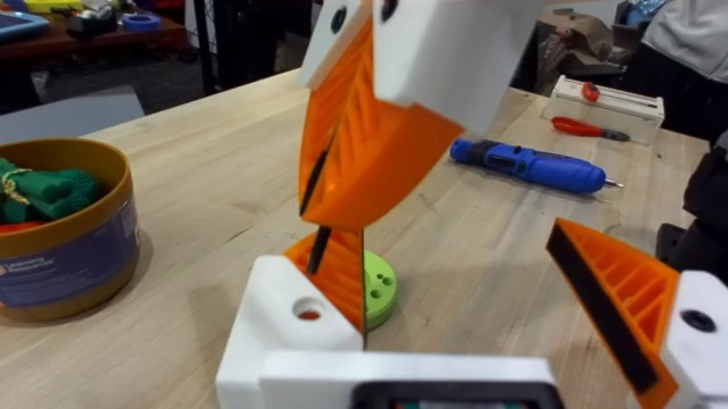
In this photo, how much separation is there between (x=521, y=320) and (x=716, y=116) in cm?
114.9

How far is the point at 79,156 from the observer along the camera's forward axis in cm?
35.0

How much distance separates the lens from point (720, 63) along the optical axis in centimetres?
103.6

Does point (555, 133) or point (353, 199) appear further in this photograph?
point (555, 133)

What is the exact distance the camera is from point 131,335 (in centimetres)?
31.4

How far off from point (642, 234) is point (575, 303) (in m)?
0.177

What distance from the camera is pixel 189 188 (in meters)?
0.478

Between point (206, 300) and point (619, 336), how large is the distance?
1.036 feet

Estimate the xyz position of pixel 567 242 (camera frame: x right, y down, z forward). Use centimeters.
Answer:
(6.6, 1.1, 13.3)

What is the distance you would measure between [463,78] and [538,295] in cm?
35.9

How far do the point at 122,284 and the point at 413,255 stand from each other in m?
0.263

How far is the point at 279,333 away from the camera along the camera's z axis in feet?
0.266

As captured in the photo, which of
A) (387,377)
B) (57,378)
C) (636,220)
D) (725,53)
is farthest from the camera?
(725,53)

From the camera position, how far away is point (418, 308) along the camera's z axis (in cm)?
36.4

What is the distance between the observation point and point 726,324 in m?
0.090

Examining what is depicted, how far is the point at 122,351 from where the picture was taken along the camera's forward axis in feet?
0.995

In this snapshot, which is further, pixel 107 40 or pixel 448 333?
pixel 107 40

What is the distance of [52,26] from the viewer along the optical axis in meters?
1.091

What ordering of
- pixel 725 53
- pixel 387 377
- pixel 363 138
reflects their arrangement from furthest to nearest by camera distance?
pixel 725 53, pixel 363 138, pixel 387 377

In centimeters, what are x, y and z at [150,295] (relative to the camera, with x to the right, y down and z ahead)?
(-17.6, 7.3, 34.7)

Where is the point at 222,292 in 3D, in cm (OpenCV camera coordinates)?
(-11.9, 7.2, 35.7)

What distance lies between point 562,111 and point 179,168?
0.646m

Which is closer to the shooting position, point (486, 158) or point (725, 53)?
point (486, 158)
